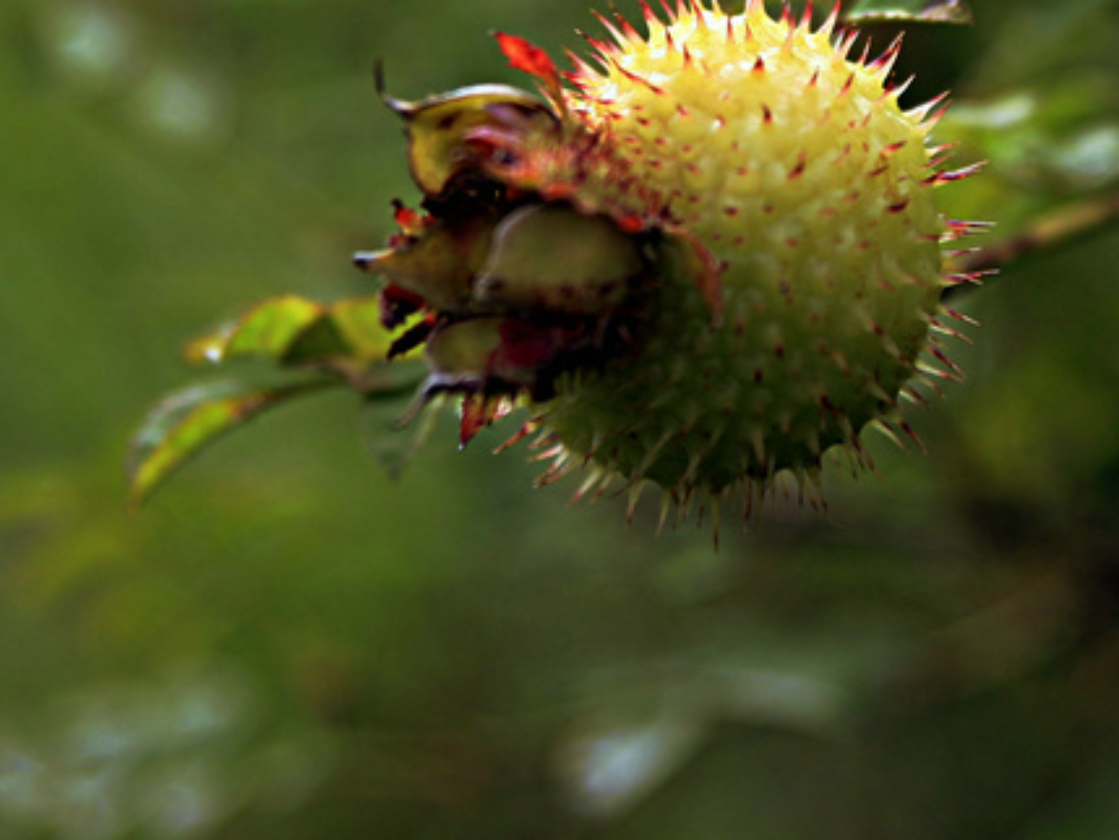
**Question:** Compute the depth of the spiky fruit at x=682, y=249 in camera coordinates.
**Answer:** approx. 15.2 cm

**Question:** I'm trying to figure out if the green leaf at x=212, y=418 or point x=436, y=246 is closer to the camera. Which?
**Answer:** point x=436, y=246

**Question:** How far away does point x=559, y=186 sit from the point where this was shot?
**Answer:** approx. 14.5 cm

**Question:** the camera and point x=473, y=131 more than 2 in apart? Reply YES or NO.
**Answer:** YES

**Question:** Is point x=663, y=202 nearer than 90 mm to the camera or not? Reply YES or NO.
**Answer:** NO

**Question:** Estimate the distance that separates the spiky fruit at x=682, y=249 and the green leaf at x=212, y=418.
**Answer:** approx. 4.1 cm

